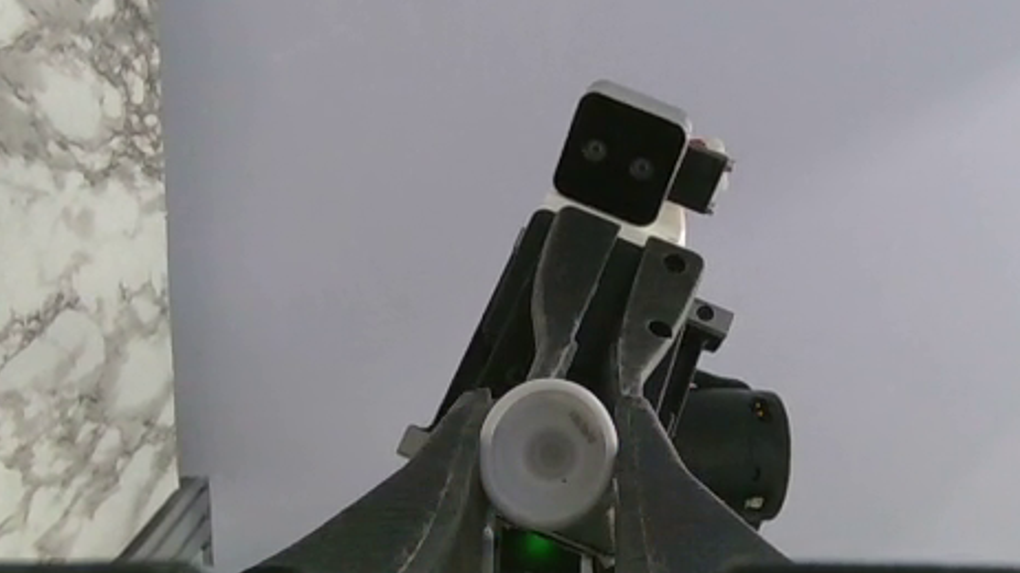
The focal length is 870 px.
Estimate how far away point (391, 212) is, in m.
0.754
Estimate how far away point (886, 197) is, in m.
0.776
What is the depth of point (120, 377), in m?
0.633
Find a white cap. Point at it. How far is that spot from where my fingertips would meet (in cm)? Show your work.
Where the fingertips would meet: pixel (556, 413), depth ≈ 14.9 cm
White cap: pixel (547, 435), depth ≈ 11.7 cm
Ahead = object depth − fingertip depth = 11.7 − 14.9 = -3.2 cm
Right of the fingertips ≈ 0.0 cm
Down from the fingertips ≈ -0.1 cm
Distance = √(ahead² + right² + down²) = √((-3.2)² + 0.0² + (-0.1)²) = 3.2 cm
